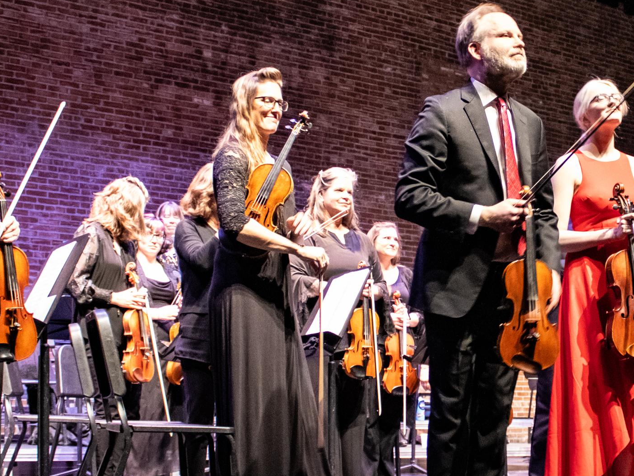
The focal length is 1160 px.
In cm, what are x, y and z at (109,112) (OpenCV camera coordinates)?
(-178, -109, 1039)

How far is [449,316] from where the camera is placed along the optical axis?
10.7 ft

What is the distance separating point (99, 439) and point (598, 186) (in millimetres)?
3380

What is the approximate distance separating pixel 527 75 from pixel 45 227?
18.5 feet

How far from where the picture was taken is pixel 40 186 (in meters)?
10.00

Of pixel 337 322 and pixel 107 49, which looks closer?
pixel 337 322

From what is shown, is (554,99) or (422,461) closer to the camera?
(422,461)

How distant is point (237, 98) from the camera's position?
4135 millimetres

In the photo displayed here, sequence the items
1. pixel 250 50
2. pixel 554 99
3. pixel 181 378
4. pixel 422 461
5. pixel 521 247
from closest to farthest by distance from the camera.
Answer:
pixel 521 247, pixel 181 378, pixel 422 461, pixel 250 50, pixel 554 99

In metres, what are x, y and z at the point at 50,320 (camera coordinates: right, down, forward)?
(-1.13, 0.35, 5.15)

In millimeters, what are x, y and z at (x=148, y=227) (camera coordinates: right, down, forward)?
(-948, -63, 6796)

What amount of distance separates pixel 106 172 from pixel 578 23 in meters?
6.20

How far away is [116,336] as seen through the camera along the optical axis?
4.14m

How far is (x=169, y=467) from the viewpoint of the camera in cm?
657

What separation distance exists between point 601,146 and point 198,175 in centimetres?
168

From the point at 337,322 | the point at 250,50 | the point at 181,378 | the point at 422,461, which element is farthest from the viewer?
the point at 250,50

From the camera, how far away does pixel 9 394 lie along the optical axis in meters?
7.21

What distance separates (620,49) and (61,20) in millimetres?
7020

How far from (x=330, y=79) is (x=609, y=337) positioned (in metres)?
8.07

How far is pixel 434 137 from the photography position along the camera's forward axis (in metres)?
3.37

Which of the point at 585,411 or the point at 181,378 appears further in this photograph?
the point at 181,378

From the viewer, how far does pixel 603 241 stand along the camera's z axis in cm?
388

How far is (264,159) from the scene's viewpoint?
13.5 feet
